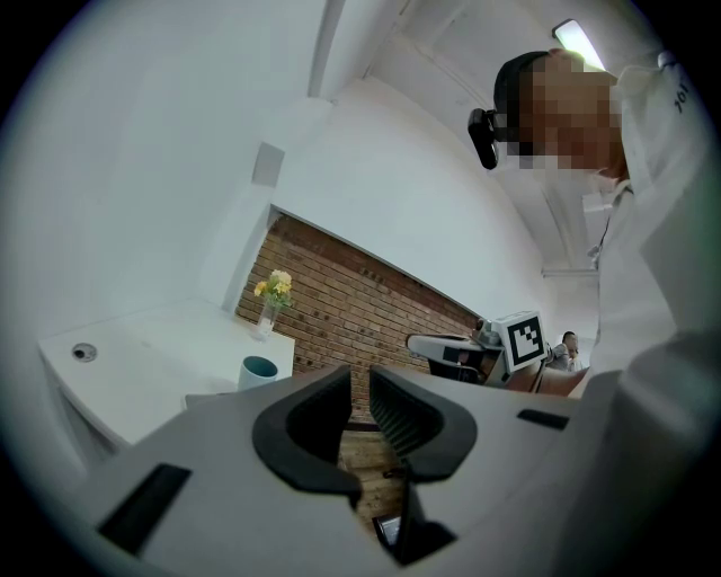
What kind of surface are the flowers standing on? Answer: They're standing on a white tabletop.
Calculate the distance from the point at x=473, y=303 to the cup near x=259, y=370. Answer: The point at x=473, y=303 and the cup near x=259, y=370 are 171.5 centimeters apart.
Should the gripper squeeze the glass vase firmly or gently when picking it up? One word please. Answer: Gently
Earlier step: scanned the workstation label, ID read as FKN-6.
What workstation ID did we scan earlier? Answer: The workstation ID scanned earlier was FKN-6.
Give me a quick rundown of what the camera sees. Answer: A dark two-jaw gripper is in the foreground, with a white table beyond it holding a blue mug and a vase of yellow flowers. Behind that is a white wall with a brick section. A person in white with a blurred face is on the right, near a white cube with a black-and-white marker.
